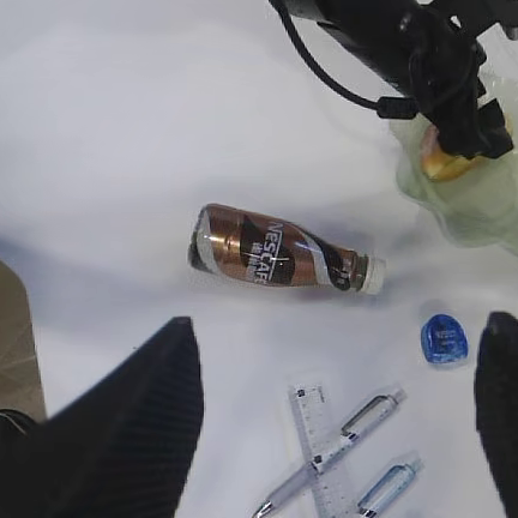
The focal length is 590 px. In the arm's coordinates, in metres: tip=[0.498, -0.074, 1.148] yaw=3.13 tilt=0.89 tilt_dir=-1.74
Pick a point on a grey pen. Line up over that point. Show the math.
Grey pen: at (381, 407)
Where the gripper would land: (237, 451)
Error right in the picture ≈ 0.114 m
Error up in the picture ≈ 0.032 m
Picture right, in the arm's axes = (cos(yaw), sin(yaw)) = (cos(3.13), sin(3.13)) = (-1.000, 0.012)
Picture up, in the arm's axes = (-sin(yaw), cos(yaw)) = (-0.012, -1.000)
Move = error right × picture right + error up × picture up = 0.114 × (-1.000, 0.012) + 0.032 × (-0.012, -1.000) = (-0.114, -0.031) m
Target = tip + move = (0.498, -0.074) + (-0.114, -0.031) = (0.384, -0.105) m
Length of the move = √((-0.114)² + (-0.031)²) = 0.118 m
Lined up to begin with (within 0.02 m)? 0.118 ≥ 0.02, so no
